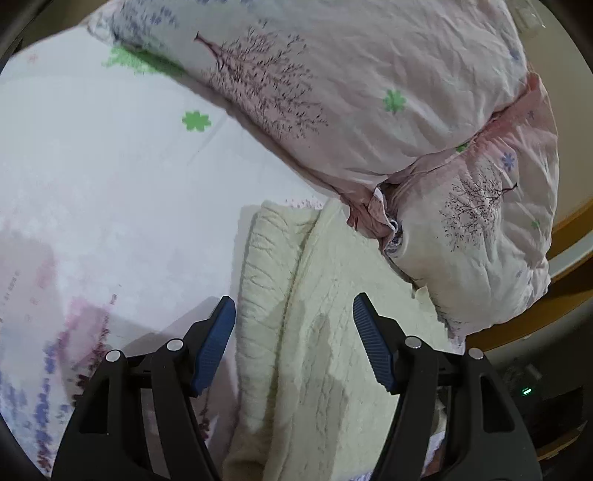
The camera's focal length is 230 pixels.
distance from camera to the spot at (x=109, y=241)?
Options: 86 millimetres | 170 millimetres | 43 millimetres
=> 86 millimetres
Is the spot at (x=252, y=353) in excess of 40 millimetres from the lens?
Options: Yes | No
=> Yes
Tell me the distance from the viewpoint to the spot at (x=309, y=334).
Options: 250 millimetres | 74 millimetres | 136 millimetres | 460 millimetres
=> 136 millimetres
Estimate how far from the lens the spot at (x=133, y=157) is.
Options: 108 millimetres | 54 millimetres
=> 108 millimetres
